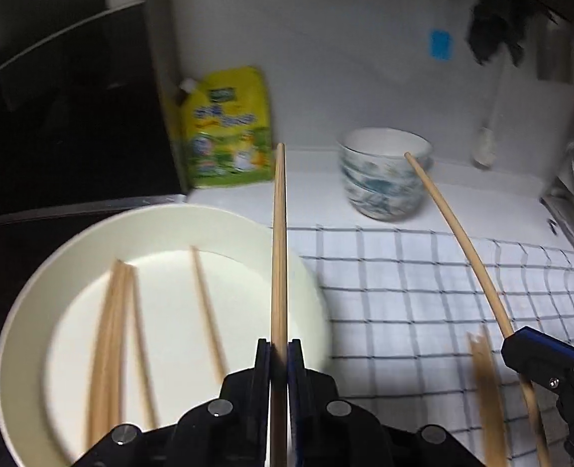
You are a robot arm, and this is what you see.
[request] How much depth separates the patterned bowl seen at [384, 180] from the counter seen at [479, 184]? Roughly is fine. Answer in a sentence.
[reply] Depth difference is 13 cm.
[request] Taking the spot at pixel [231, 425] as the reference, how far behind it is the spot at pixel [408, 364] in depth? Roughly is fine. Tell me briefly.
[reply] About 18 cm further away.
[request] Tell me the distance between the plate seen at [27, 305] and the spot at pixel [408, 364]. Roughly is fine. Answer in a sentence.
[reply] It's about 38 cm.
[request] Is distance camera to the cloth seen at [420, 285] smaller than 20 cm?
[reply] No.
